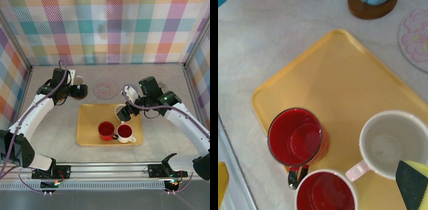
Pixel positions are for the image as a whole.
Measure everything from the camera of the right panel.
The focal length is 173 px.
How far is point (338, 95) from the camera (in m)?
0.348
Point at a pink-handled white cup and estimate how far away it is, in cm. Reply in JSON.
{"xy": [394, 142], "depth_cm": 28.7}
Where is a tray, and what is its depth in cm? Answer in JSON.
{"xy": [338, 74], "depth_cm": 36.1}
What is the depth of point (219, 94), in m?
0.444
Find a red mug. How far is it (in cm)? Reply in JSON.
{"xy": [296, 136], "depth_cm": 33.9}
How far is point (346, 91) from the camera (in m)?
0.345
